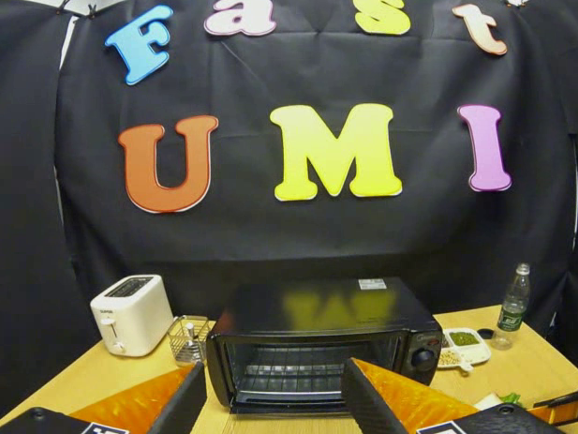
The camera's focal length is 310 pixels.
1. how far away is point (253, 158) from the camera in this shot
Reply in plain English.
Somewhere near 747 millimetres.
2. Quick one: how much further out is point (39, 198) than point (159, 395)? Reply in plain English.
Point (39, 198) is 541 millimetres farther back.
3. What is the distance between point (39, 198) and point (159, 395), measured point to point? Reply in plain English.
roughly 866 millimetres
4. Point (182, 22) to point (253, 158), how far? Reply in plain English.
I get 604 millimetres.
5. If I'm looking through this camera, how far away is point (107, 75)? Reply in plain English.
Maybe 730 millimetres.
